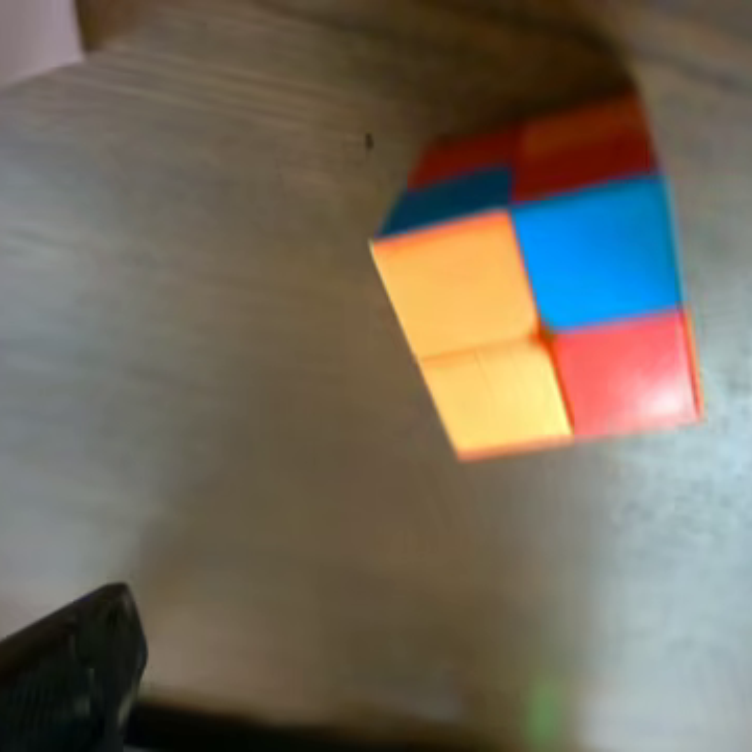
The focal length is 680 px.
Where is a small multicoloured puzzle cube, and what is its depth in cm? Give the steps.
Pixel: (523, 247)
Edges: (398, 317), (675, 255)
Apparent size = √((675 - 398)² + (317 - 255)²) = 284 px
Physical size ≈ 4.8 cm
Depth = focal length × physical size / apparent size = 680 × 4.8 / 284 = 11.5 cm
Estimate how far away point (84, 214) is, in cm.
17.4
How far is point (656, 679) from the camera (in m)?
0.263
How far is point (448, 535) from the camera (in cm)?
22.8
